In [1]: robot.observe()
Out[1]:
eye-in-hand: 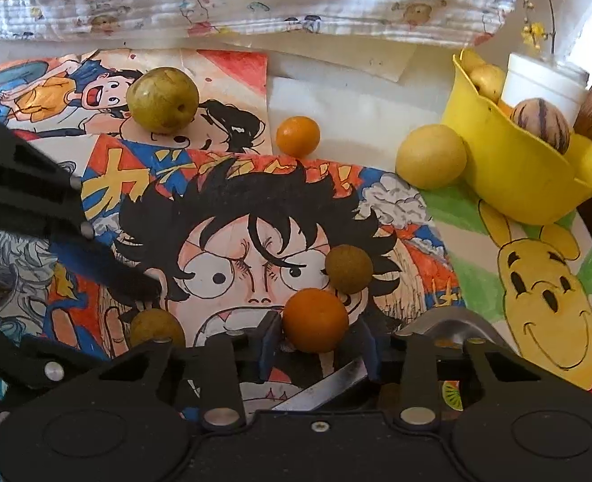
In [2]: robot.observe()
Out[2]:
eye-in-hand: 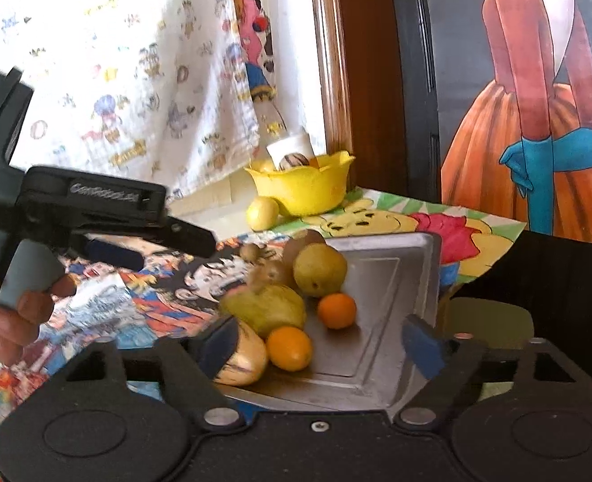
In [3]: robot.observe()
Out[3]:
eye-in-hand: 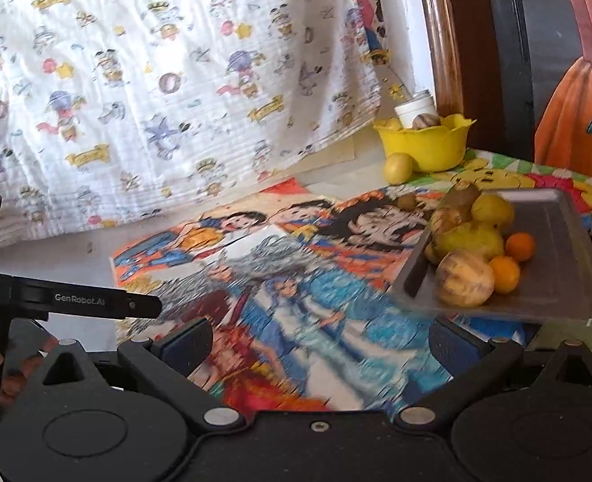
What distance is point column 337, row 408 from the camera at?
Looks like 204 mm.
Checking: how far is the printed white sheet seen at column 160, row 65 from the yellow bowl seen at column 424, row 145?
About 475 mm.
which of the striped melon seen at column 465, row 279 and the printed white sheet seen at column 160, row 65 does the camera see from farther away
The printed white sheet is farther.
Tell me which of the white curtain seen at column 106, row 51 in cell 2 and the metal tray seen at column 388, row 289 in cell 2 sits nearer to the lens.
The metal tray, by the look of it.
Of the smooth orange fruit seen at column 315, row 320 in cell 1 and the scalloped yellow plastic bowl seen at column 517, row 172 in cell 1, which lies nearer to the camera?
The smooth orange fruit, by the look of it.
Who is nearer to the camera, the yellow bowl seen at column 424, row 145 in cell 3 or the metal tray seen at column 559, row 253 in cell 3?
It looks like the metal tray is nearer.
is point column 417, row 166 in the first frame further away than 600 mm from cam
No
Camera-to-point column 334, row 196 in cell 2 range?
604 mm.
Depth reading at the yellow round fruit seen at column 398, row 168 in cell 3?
Somewhere near 573 mm.
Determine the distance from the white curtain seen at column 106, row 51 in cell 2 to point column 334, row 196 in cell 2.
Straight line: 491 mm.
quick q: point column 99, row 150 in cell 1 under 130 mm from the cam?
No
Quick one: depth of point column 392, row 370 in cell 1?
About 97 mm.
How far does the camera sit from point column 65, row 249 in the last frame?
Depth: 479 mm.
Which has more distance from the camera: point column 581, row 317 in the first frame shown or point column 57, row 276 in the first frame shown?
Point column 581, row 317 in the first frame shown is further.
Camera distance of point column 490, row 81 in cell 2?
The depth is 599 mm.
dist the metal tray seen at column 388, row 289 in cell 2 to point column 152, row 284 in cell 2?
Close to 304 mm.
